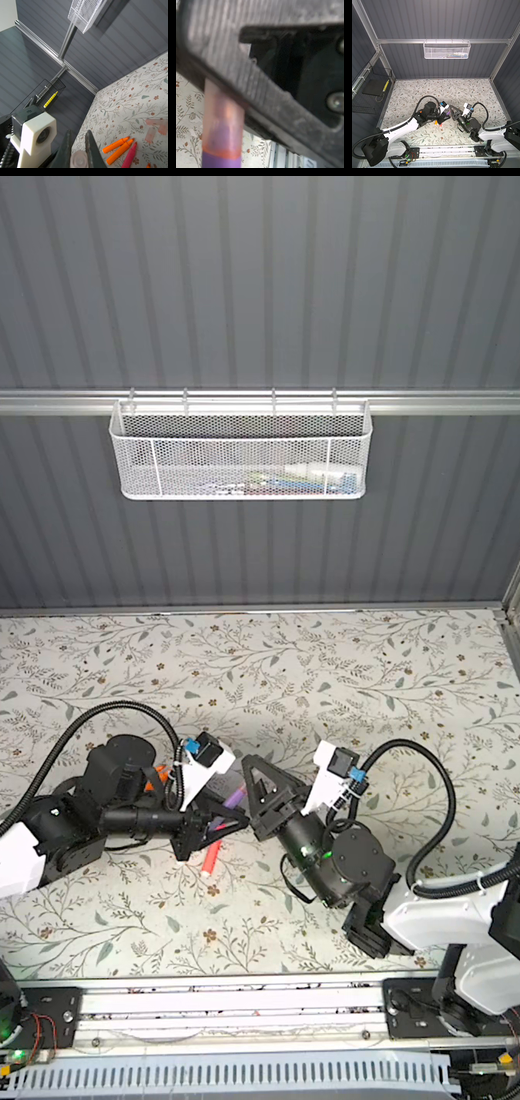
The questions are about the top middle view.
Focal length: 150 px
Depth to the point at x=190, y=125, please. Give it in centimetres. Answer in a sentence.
The point at x=190, y=125 is at a depth of 24.9 centimetres.
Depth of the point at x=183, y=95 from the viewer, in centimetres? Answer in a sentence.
The distance from the camera to the point at x=183, y=95 is 27.1 centimetres.
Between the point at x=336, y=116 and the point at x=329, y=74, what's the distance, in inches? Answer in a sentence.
The distance separating the point at x=336, y=116 and the point at x=329, y=74 is roughly 0.6 inches.
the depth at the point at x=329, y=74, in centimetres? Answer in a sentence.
The point at x=329, y=74 has a depth from the camera of 7.2 centimetres.
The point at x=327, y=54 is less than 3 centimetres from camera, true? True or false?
false
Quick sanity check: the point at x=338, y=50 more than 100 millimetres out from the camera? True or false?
false
